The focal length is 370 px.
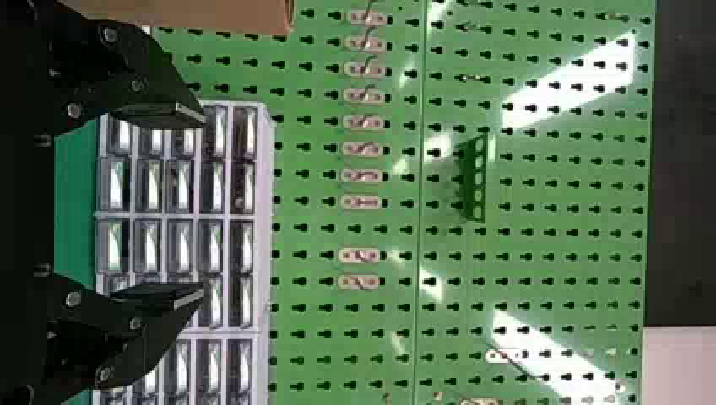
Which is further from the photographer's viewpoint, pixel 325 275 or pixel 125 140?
pixel 325 275

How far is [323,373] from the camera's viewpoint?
0.77 meters

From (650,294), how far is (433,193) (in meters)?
0.69

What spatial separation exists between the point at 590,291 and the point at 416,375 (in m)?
0.45

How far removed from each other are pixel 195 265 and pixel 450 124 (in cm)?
57.5

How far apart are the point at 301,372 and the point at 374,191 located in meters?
0.41

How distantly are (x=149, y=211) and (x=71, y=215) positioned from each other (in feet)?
0.31

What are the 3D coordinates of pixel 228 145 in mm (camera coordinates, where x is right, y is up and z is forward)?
(-205, 94, 569)

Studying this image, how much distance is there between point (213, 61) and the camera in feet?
2.42

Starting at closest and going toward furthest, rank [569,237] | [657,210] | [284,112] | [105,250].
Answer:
[105,250] → [284,112] → [569,237] → [657,210]

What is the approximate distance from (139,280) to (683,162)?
1.27 m

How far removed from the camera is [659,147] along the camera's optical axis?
93.7 cm

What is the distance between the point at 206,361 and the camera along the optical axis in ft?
1.86

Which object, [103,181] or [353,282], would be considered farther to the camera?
[353,282]

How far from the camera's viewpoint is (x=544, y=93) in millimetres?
817

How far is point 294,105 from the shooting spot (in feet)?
2.48

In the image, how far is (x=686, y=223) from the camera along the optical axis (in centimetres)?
96.2

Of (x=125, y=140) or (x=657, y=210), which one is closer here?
(x=125, y=140)

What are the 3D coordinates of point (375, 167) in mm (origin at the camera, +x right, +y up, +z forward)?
(34, 80, 774)

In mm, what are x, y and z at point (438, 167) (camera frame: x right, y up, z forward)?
(169, 82, 790)

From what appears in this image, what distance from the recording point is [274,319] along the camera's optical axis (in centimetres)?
75.4

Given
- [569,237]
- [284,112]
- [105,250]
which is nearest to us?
[105,250]

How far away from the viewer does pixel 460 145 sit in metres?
0.80
